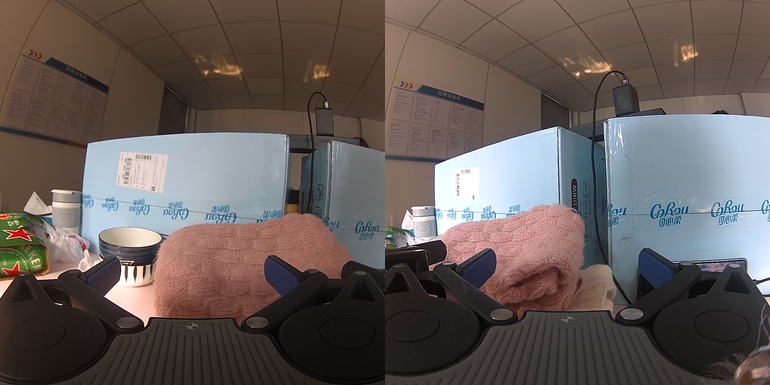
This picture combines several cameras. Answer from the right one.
If I'm looking through this camera, how far away is the spot at (483, 39)? Use feet. Round it. Answer: approximately 6 ft
I'm checking: the cream garment at (597, 284) further than 0.5 ft from the camera? Answer: yes
Which one is deeper in the image, the spot at (623, 30) or the spot at (525, 17)? Answer: the spot at (623, 30)
Estimate depth: the spot at (406, 125). Use feet. Round it. Answer: approximately 5 ft
Estimate how far from the lens the spot at (402, 115) is. Use feet. Round it. Answer: approximately 5 ft
quick q: the spot at (496, 90) under 17 ft from the cam? Answer: yes
Quick one: depth of the spot at (446, 93)? Use feet. Round it. Answer: approximately 6 ft
